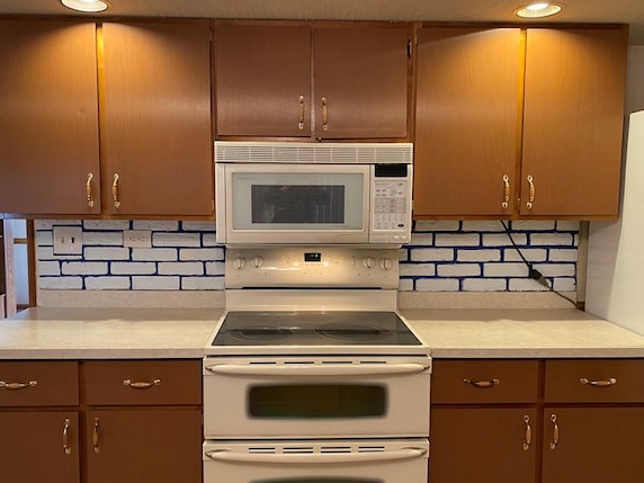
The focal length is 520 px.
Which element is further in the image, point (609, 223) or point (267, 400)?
point (609, 223)

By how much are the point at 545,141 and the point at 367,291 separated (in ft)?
3.11

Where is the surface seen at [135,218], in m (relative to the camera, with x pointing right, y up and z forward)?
(-0.74, 0.09, 2.04)

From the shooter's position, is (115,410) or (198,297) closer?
(115,410)

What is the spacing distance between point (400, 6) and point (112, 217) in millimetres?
1353

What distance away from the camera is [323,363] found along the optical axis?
69.1 inches

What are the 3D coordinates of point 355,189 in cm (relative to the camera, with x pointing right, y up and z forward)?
(13, 20, 203)

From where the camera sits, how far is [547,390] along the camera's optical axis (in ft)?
5.97

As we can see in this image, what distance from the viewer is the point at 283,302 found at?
2.26 m

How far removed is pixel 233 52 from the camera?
199 cm

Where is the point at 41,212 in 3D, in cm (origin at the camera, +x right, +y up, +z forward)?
(-110, 11, 202)

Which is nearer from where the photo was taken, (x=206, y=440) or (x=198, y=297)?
(x=206, y=440)

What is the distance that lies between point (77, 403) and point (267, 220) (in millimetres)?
937

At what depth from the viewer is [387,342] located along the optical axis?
5.97 feet

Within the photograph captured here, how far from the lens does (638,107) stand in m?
2.31

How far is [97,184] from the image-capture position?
2.01 meters

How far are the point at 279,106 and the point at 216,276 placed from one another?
0.83 m

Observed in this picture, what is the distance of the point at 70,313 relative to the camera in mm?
2217

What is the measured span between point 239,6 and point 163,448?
159 cm

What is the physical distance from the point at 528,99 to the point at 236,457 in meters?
1.72

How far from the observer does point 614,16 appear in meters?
1.95
